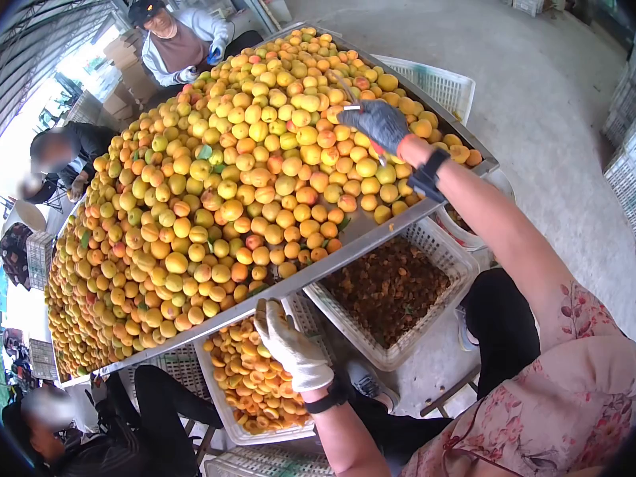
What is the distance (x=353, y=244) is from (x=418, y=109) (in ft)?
1.192

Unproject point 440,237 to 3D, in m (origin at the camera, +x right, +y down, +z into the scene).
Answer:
(0.312, -0.001, 0.568)

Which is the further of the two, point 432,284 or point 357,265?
point 357,265

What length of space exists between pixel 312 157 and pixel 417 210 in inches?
9.59

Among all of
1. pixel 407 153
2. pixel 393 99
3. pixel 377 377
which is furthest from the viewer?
pixel 377 377

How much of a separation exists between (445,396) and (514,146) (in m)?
1.055

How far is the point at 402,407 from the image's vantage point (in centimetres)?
64.7

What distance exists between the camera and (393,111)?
0.324 m

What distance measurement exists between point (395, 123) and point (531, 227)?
0.770 feet

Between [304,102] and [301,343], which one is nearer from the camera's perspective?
[301,343]

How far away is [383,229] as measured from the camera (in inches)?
16.62

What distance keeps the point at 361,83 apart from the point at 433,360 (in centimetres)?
86.1

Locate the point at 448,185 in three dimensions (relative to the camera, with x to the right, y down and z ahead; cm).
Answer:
(17.4, -6.8, 28.6)

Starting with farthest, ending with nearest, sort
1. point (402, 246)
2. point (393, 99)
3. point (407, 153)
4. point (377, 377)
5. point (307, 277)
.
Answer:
point (402, 246) → point (377, 377) → point (393, 99) → point (307, 277) → point (407, 153)

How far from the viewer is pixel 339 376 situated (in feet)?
1.177

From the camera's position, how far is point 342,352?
78.1 cm

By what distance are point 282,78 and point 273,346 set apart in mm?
558

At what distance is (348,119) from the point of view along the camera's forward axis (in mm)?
343

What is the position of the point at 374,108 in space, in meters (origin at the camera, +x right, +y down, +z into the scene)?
(0.085, -0.193, 0.320)

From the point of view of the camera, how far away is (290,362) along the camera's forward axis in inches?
11.69

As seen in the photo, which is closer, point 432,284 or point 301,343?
point 301,343

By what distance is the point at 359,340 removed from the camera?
21.01 inches

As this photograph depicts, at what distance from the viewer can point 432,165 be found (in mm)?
292
